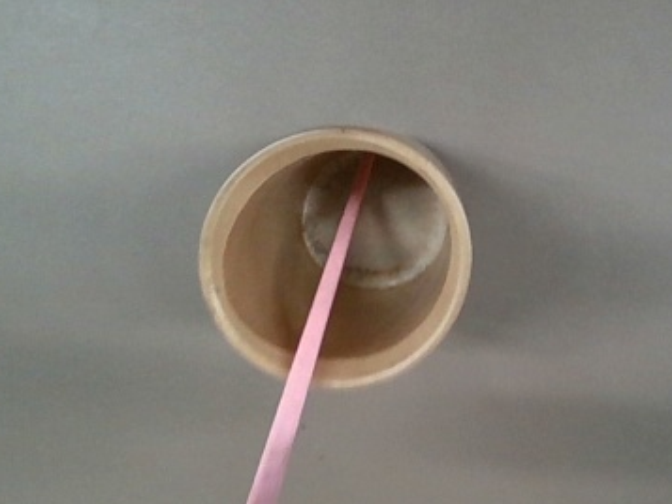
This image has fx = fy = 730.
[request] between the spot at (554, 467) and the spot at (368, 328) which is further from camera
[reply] spot at (554, 467)
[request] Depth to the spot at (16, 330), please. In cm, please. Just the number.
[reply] 38.2
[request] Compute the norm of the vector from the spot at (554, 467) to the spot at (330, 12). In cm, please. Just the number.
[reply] 24.3
